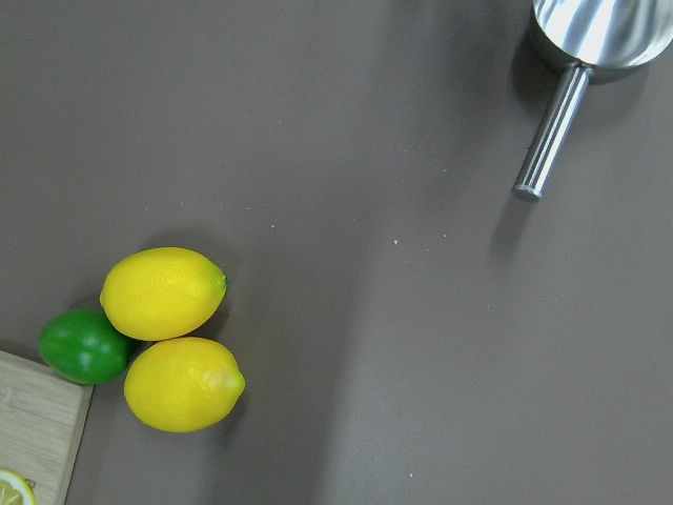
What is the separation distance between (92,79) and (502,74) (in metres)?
0.331

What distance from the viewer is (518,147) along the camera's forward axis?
14.24 inches

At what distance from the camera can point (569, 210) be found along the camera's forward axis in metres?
0.356

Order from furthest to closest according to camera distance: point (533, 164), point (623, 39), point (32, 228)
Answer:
point (32, 228) → point (623, 39) → point (533, 164)

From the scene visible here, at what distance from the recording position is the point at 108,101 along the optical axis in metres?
0.402

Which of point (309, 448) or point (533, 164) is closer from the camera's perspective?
point (533, 164)

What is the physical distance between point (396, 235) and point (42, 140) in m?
0.307

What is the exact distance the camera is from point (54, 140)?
40.7 cm

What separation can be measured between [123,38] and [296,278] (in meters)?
0.246

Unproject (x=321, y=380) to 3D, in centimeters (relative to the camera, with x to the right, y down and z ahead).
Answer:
(-1.3, 9.9, 37.3)

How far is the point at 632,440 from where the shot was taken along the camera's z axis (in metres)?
0.345

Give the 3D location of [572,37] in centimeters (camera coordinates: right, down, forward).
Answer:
(16.3, -14.8, 33.7)

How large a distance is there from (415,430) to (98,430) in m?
0.254

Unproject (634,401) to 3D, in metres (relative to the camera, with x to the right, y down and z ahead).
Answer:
(0.212, 0.107, 0.346)

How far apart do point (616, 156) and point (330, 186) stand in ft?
0.691

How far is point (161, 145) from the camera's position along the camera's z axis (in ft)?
1.296

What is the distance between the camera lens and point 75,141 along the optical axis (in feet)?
1.327

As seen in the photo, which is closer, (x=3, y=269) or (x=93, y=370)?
(x=93, y=370)

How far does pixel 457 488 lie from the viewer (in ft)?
1.176

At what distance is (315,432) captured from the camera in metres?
0.372

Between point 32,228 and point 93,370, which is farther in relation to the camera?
point 32,228

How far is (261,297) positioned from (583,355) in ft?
0.795

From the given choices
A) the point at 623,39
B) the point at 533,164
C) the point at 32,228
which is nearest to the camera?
the point at 533,164
